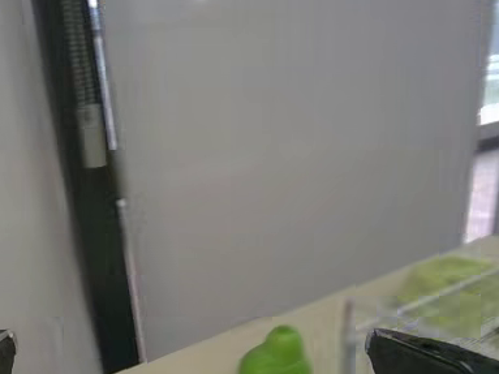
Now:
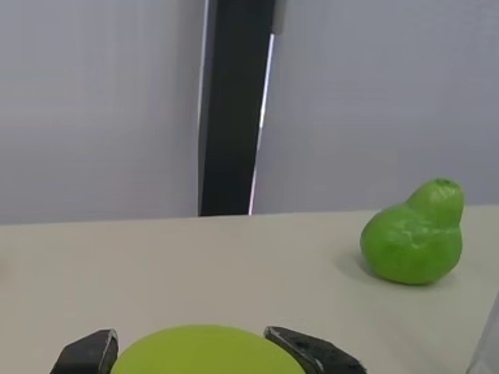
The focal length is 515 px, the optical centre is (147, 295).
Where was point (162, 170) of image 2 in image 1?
[59, 328]
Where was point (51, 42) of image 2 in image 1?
out of view
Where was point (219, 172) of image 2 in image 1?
[109, 321]
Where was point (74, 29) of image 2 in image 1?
out of view
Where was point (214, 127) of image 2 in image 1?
[96, 287]
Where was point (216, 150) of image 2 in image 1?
[102, 304]
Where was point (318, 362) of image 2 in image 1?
on the gripper
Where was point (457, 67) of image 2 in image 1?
[271, 192]
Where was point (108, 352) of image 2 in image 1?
on the gripper
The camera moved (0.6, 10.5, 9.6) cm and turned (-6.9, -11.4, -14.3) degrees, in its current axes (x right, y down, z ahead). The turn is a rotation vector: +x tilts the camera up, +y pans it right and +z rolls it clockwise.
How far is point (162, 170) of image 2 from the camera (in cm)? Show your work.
Same point in image 1: (59, 328)
Lens distortion: small
Without the rotation = (59, 328) rotated by (6.9, 11.4, 14.3) degrees = (164, 257)
Disparity in y = 257 - 170 = 87 px
Pixels from centre = 257 - 295 = -38 px
Depth = (focal length * move down - pixels from centre * move ahead) / disparity = (515 * 10.5 - (-38) * 9.6) / 87 = (5407.5 - (-364.8)) / 87 = 5772.3 / 87 = 66.3 cm
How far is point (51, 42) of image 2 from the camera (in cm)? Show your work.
Same point in image 1: out of view, so can't triangulate
Estimated depth ~ 57.2 cm
